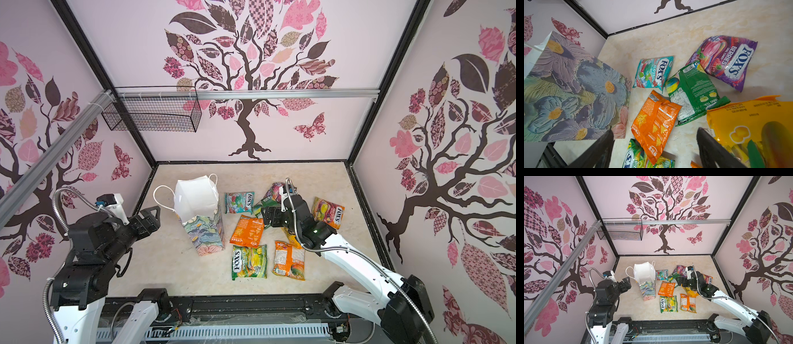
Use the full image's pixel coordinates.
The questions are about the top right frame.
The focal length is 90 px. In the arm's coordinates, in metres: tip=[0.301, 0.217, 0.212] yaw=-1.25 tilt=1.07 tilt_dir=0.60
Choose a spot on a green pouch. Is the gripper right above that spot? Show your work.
Green pouch: pixel (691, 93)
Where the gripper would land: (688, 137)
Error right in the image ≈ 0.035 m
Error up in the image ≈ 0.092 m
Image right, in the arm's axes = (cos(yaw), sin(yaw)) = (cos(-1.25), sin(-1.25)) = (0.315, -0.949)
Image up, in the arm's axes = (-sin(yaw), cos(yaw)) = (0.949, 0.315)
Move = error right · image right + error up · image up = 0.035 · (0.315, -0.949) + 0.092 · (0.949, 0.315) = (0.098, -0.004) m
New position = tip + move = (0.301, 0.217) + (0.098, -0.004) = (0.399, 0.213) m
Distance to move = √(0.098² + (-0.004)²) = 0.098 m
Lined up (within 0.02 m)? 0.098 ≥ 0.02, so no
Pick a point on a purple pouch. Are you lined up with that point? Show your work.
Purple pouch: pixel (728, 61)
Where the gripper would land: (688, 137)
Error right in the image ≈ 0.138 m
Error up in the image ≈ 0.158 m
Image right, in the arm's axes = (cos(yaw), sin(yaw)) = (cos(-1.25), sin(-1.25)) = (0.315, -0.949)
Image up, in the arm's axes = (-sin(yaw), cos(yaw)) = (0.949, 0.315)
Move = error right · image right + error up · image up = 0.138 · (0.315, -0.949) + 0.158 · (0.949, 0.315) = (0.193, -0.081) m
New position = tip + move = (0.301, 0.217) + (0.193, -0.081) = (0.494, 0.136) m
Distance to move = √(0.193² + (-0.081)²) = 0.209 m
Lined up (within 0.02 m)? 0.209 ≥ 0.02, so no
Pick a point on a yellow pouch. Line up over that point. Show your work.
Yellow pouch: pixel (749, 119)
Where the gripper would land: (688, 137)
Error right in the image ≈ 0.121 m
Error up in the image ≈ 0.022 m
Image right, in the arm's axes = (cos(yaw), sin(yaw)) = (cos(-1.25), sin(-1.25)) = (0.315, -0.949)
Image up, in the arm's axes = (-sin(yaw), cos(yaw)) = (0.949, 0.315)
Move = error right · image right + error up · image up = 0.121 · (0.315, -0.949) + 0.022 · (0.949, 0.315) = (0.059, -0.108) m
New position = tip + move = (0.301, 0.217) + (0.059, -0.108) = (0.360, 0.109) m
Distance to move = √(0.059² + (-0.108)²) = 0.123 m
Lined up before the move (within 0.02 m)? 0.123 ≥ 0.02, so no
